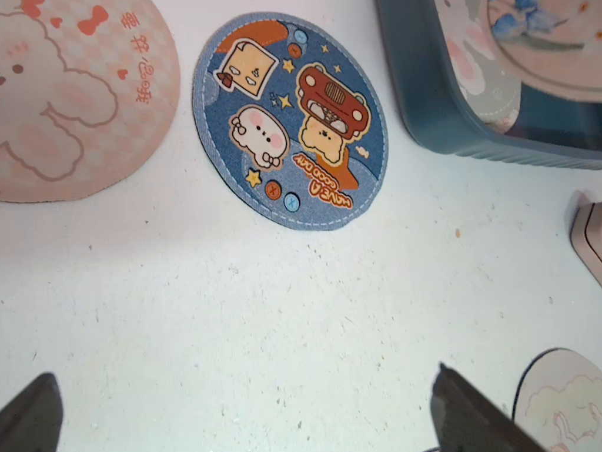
| distance from camera to the spot at (495, 136) | 33 cm |
| the spot at (99, 272) camera range | 22 cm |
| closer one (the spot at (599, 451), the spot at (418, 289)) | the spot at (418, 289) |
| closer to camera (the spot at (458, 353) vs the spot at (99, 215)) | the spot at (99, 215) |
| lens-to-spot at (64, 21) distance | 23 cm |
| the spot at (64, 21) / the spot at (495, 136) distance | 33 cm |
